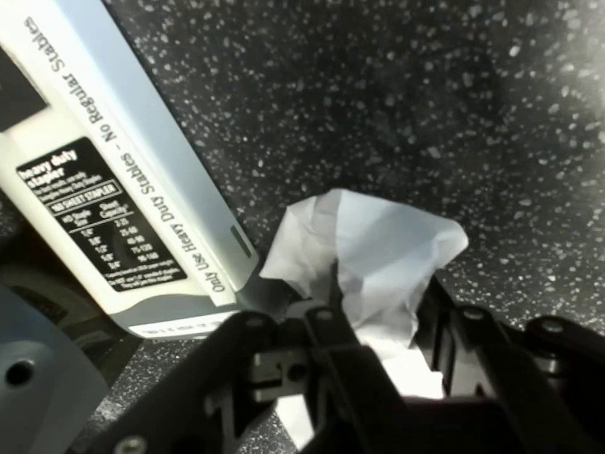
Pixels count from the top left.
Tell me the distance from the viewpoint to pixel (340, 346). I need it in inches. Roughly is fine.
The depth is 4 in.
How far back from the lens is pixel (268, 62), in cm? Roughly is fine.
That's 14 cm.
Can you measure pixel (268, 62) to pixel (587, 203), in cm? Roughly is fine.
Just about 11 cm.
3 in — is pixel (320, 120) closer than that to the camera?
no
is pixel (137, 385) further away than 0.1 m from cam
yes
